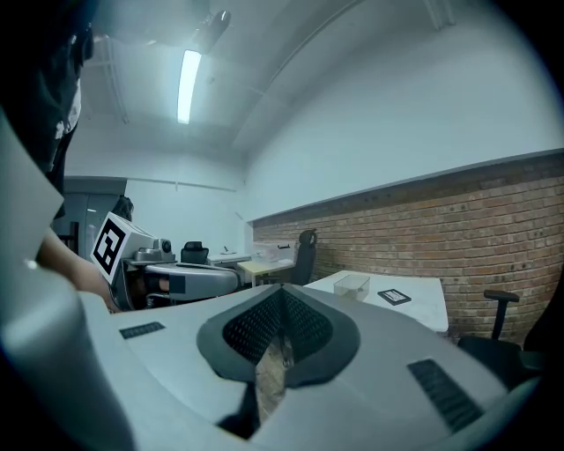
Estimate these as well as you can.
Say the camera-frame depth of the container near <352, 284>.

0.72 metres

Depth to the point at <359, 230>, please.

1.08 metres

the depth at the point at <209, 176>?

2.62 metres

